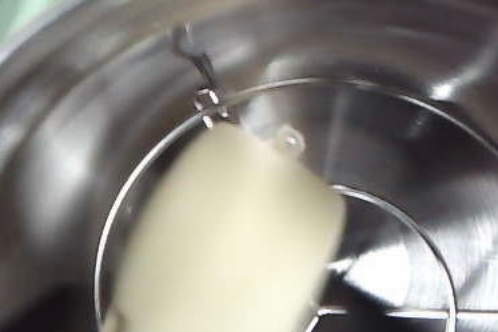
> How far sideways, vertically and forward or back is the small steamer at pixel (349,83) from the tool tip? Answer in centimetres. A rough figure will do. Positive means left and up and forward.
(-3, +4, +2)
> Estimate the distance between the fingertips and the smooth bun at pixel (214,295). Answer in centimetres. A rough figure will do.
2
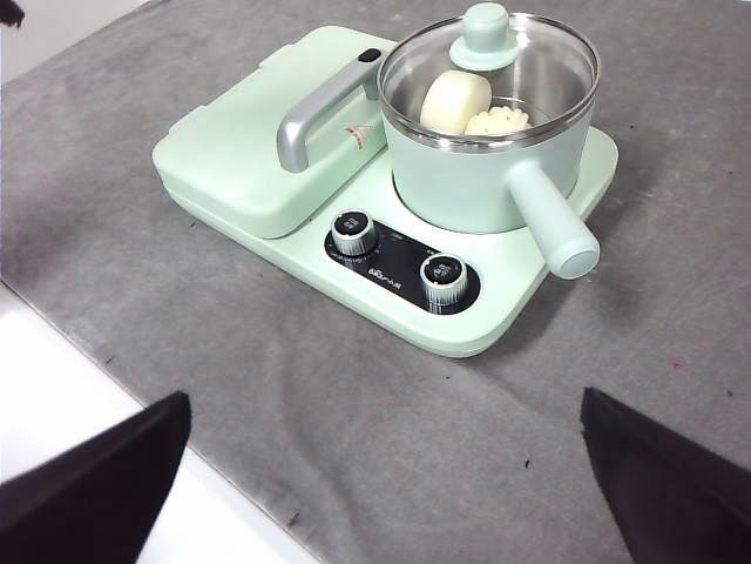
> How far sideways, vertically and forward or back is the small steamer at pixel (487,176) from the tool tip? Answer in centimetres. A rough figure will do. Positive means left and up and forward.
(-7, +1, +26)
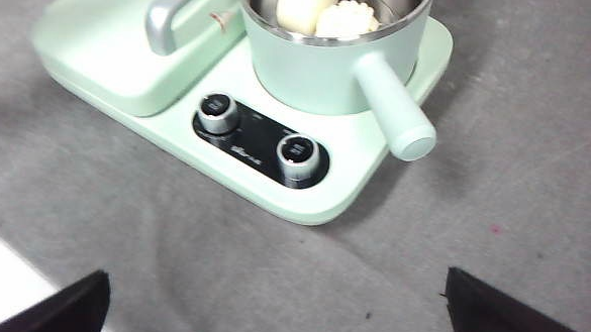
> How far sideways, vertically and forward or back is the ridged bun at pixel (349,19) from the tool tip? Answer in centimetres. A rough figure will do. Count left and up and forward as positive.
(-6, +6, +29)
